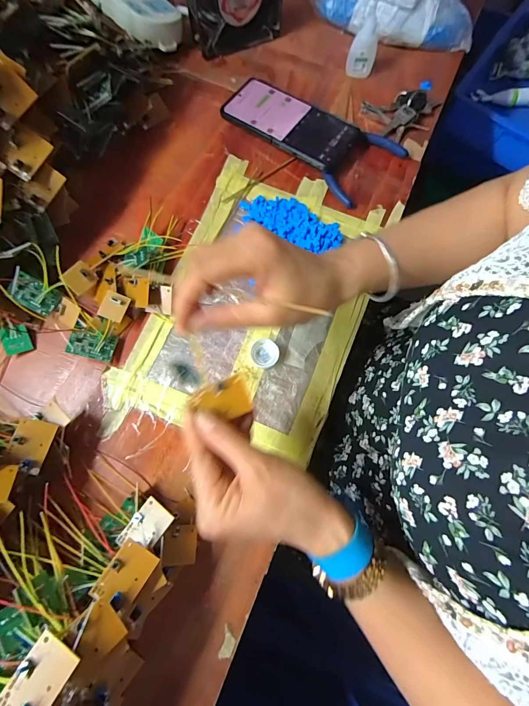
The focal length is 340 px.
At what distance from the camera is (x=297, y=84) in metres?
0.484

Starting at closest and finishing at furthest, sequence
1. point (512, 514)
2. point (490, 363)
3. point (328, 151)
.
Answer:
point (512, 514)
point (490, 363)
point (328, 151)

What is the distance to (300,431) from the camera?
0.347m

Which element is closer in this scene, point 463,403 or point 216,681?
point 463,403

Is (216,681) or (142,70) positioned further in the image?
(142,70)

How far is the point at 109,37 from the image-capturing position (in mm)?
393

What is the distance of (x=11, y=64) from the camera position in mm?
309

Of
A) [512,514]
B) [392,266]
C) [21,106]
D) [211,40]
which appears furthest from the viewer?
[211,40]

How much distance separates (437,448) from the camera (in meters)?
0.206

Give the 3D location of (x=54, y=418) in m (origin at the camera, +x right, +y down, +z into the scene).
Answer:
(-0.199, 0.062, 0.319)

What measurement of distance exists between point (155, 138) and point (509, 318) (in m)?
0.470

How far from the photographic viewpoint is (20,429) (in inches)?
11.93

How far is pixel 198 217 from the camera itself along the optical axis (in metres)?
0.422

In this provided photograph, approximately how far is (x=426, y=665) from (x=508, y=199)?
374 millimetres

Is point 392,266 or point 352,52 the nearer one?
point 392,266

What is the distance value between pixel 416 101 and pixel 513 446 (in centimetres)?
47.0

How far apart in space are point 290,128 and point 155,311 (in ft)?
0.963

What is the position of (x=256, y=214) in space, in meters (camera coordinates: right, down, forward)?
(-0.010, -0.168, 0.409)

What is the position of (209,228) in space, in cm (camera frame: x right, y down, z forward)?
(-6.6, -14.9, 40.7)

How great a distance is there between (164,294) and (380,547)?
306 millimetres

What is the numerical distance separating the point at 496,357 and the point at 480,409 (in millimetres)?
32

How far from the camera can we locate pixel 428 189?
2.905 feet

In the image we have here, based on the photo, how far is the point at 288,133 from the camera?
432 millimetres
